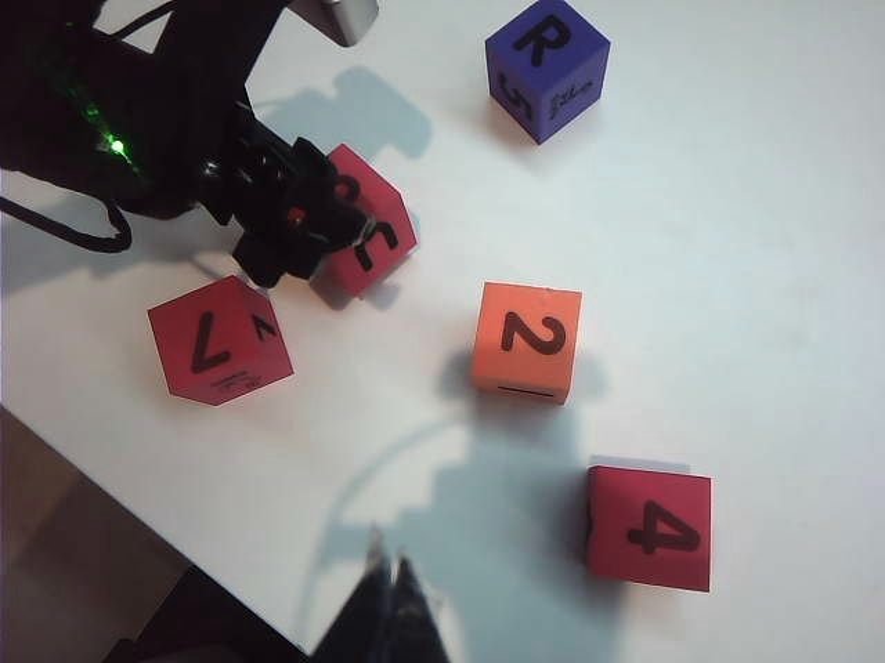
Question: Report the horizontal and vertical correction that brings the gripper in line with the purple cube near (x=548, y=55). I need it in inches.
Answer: Right 2.2 in / up 1.1 in

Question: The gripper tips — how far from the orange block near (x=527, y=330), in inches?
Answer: 9.0 in

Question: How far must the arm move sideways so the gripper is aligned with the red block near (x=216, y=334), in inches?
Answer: Left 4.7 in

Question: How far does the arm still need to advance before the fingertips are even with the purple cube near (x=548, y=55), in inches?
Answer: 12.6 in

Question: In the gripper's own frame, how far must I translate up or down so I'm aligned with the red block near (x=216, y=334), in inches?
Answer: Down 3.8 in

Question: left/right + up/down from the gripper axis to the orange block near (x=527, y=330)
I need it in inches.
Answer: Right 1.7 in / down 3.3 in

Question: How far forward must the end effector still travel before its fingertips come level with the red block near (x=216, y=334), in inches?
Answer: 8.6 in

